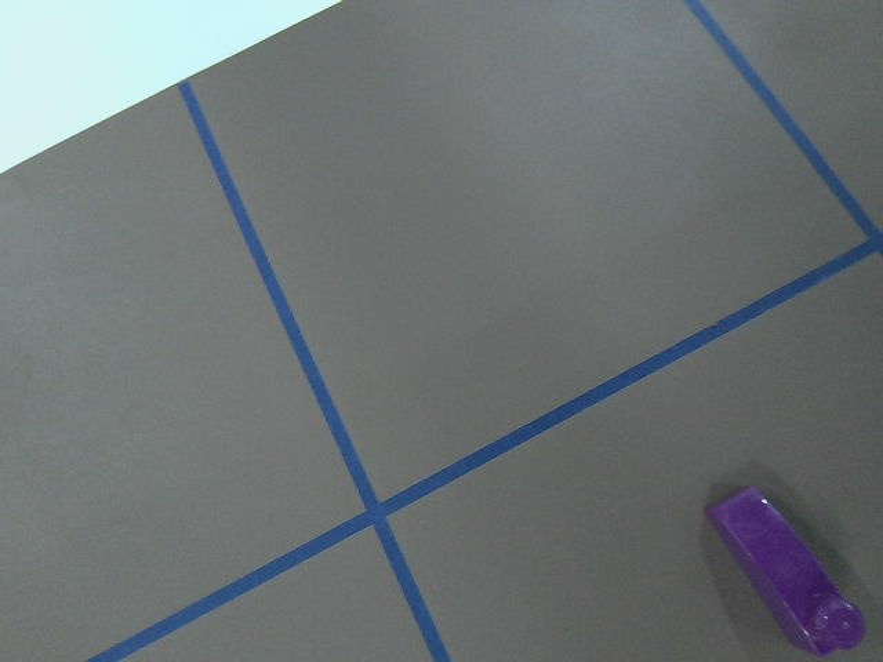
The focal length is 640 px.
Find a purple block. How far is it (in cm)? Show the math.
Location: (822, 624)
Endpoints: (760, 594), (810, 553)
Apparent size = sqrt((810 - 760)^2 + (594 - 553)^2) = 65 px
Real size: about 3.9 cm
Depth = focal length * real size / apparent size = 640 * 3.9 / 65 = 38.4 cm
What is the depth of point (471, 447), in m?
0.43
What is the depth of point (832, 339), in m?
0.43
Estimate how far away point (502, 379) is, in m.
0.44
